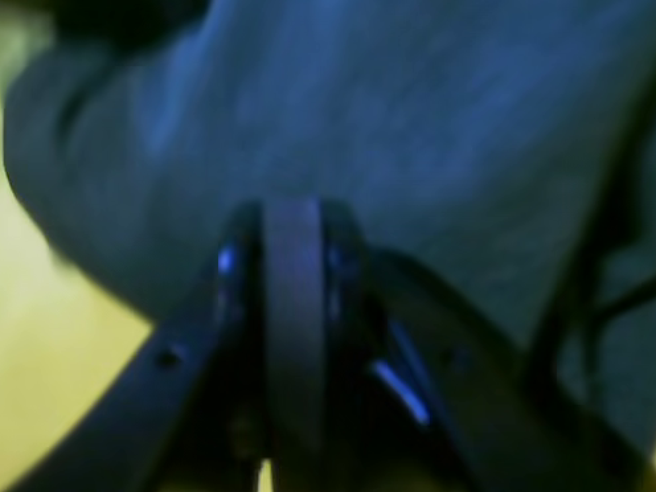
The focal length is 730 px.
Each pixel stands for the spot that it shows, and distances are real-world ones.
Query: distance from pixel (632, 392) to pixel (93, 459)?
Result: The distance is about 10.9 centimeters.
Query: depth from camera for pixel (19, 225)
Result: Its depth is about 23.9 centimeters.
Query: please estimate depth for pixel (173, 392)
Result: 7.5 centimeters from the camera.
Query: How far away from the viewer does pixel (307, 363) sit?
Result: 9.3 centimeters, roughly.
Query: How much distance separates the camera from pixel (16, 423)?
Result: Somewhere near 21.7 centimeters.
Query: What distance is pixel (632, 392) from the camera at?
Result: I'd estimate 13.8 centimeters.
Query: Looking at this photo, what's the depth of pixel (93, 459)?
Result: It's about 6.5 centimeters away.
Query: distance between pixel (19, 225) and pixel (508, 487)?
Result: 21.4 centimeters
